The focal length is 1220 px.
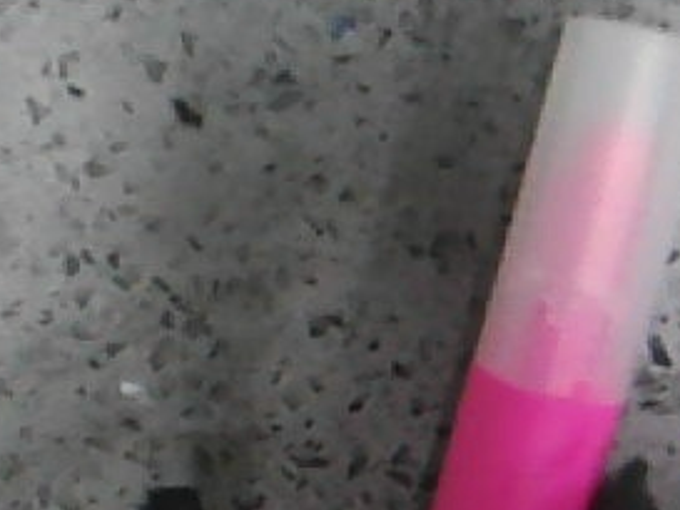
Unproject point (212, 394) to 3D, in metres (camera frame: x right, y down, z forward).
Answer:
(-0.014, 0.015, 0.136)

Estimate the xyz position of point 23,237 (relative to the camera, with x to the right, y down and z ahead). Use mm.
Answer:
(-36, -2, 140)

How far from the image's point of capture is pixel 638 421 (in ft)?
0.413

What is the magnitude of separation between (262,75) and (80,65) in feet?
0.069

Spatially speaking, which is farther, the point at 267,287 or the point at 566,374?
the point at 267,287

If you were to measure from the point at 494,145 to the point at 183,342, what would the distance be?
0.041 meters

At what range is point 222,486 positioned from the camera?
0.448 ft

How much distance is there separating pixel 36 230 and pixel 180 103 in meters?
0.022

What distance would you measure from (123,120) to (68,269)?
0.018 meters

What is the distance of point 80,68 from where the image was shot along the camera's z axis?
137 mm

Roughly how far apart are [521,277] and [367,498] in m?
0.032

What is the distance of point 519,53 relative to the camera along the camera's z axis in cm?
12.6

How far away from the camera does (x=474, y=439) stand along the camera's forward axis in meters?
0.119

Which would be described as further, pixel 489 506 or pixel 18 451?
pixel 18 451

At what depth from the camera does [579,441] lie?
114 millimetres

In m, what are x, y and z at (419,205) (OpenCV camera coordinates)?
(0.008, -0.005, 0.129)

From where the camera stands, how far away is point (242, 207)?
0.134 metres

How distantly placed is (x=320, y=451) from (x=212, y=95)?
0.133ft

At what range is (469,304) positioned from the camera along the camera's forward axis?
12.9cm

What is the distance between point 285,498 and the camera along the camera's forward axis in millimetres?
135
